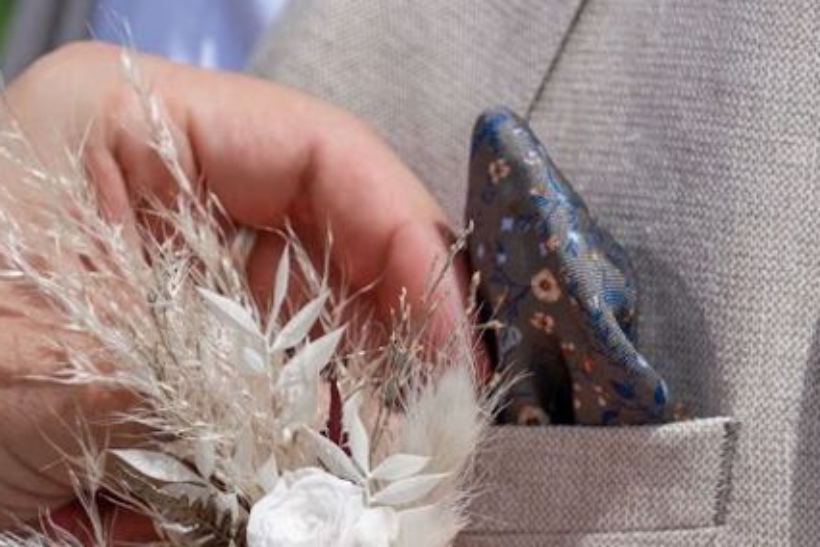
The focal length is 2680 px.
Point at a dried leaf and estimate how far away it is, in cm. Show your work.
Position in the image: (158, 467)
Edge pixels: (114, 453), (203, 480)
Size in the image = √((203 - 114)² + (480 - 453)²) = 93 px
True size ≈ 2.0 cm
Distance from the camera = focal length × true size / size in the image = 2680 × 2.0 / 93 = 57.6 cm
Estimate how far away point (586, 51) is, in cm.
64.2
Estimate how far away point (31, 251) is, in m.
0.599
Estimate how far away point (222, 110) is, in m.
0.632
